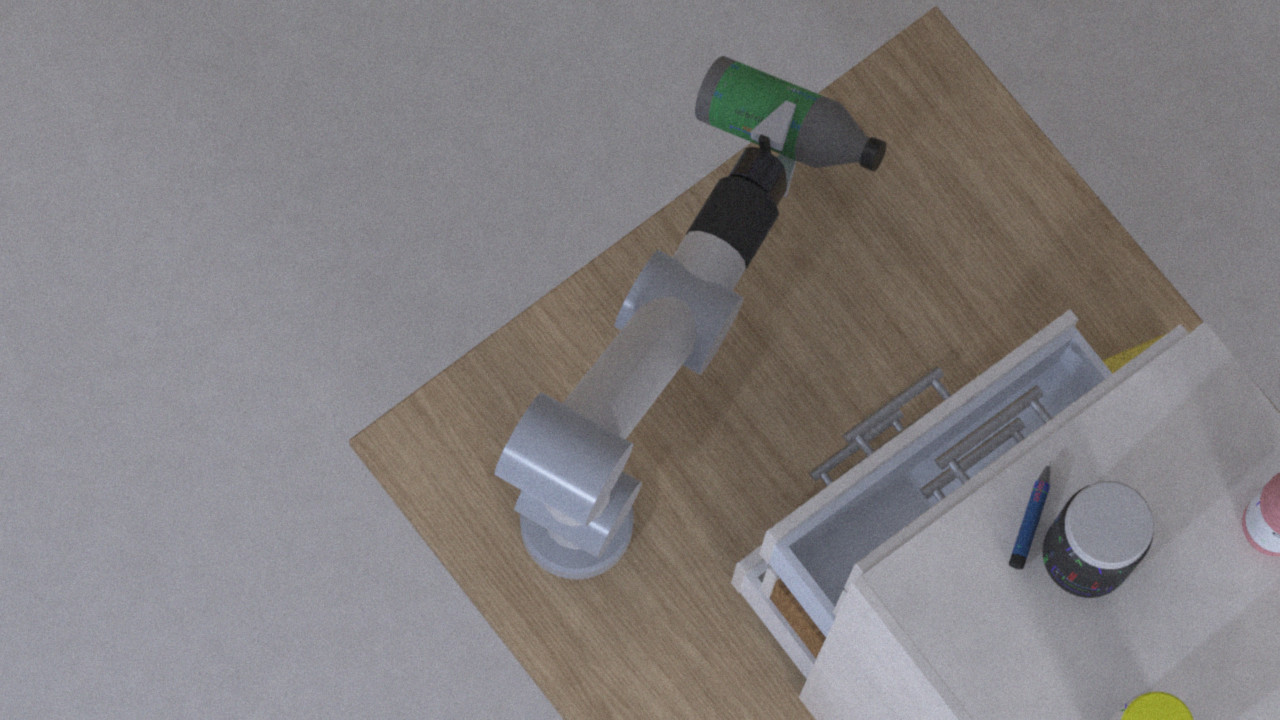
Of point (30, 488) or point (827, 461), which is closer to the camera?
point (827, 461)

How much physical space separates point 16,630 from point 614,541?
104.8 centimetres

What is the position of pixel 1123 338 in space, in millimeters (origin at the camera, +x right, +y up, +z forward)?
(473, 21, 3402)

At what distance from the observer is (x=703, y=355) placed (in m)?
3.131

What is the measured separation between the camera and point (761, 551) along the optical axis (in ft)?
10.128

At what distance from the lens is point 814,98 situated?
323.2 cm

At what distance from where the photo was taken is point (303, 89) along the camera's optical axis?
13.924 feet

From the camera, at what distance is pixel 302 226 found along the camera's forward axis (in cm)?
419.9

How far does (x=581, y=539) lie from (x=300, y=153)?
46.12 inches

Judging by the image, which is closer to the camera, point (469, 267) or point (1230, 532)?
point (1230, 532)

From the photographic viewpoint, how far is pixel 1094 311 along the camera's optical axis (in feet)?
11.183

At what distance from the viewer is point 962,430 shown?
10.260 ft

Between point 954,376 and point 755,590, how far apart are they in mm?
317

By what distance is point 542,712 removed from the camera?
4055mm

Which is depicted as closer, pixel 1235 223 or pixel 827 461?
pixel 827 461

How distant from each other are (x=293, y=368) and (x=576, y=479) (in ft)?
4.247

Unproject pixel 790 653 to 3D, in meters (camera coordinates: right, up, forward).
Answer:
(0.142, -0.277, 3.286)
